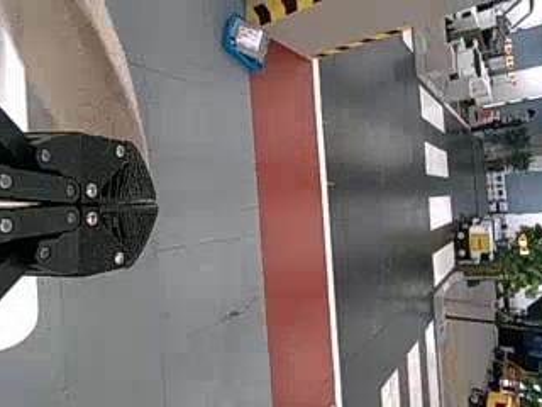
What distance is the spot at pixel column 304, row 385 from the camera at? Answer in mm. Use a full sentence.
Measured from the camera, the spot at pixel column 304, row 385 is 2562 millimeters away.
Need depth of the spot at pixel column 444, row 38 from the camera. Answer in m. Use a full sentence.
The z-distance from the camera to the spot at pixel column 444, row 38 is 6.579 meters.
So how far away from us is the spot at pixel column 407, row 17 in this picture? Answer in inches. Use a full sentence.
From where the picture was taken, the spot at pixel column 407, row 17 is about 91.4 inches away.
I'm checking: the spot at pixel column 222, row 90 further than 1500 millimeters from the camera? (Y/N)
Y
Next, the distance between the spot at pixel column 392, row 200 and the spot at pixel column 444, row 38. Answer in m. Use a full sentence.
The vector from the spot at pixel column 392, row 200 to the spot at pixel column 444, row 38 has a length of 4.057 meters.
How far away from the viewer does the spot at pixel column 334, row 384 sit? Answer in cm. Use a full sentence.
Measured from the camera, the spot at pixel column 334, row 384 is 292.1 centimeters away.
